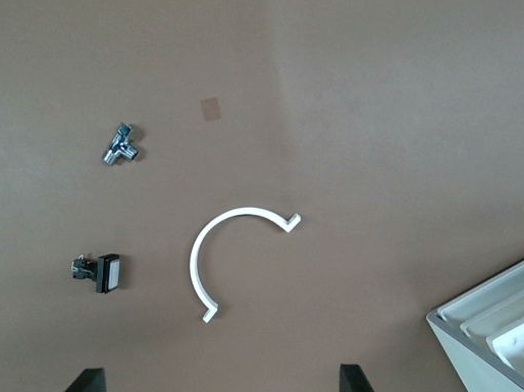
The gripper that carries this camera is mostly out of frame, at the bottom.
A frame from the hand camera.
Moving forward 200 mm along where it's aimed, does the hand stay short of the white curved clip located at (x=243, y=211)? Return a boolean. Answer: True
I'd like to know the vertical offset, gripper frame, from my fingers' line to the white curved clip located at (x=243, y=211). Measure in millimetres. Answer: 48 up
